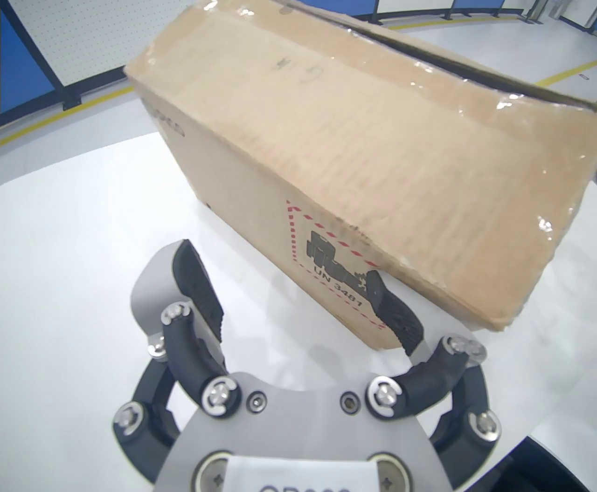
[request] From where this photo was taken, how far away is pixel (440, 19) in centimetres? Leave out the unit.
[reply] 253.6
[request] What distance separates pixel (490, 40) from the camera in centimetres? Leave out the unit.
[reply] 235.5
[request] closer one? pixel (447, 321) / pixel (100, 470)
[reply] pixel (447, 321)
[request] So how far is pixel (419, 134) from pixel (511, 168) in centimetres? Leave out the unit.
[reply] 4.8
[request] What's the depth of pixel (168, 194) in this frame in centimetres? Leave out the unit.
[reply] 31.5
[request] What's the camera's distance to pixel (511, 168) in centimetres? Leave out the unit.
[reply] 10.3
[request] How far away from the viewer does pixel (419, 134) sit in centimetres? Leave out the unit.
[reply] 11.3
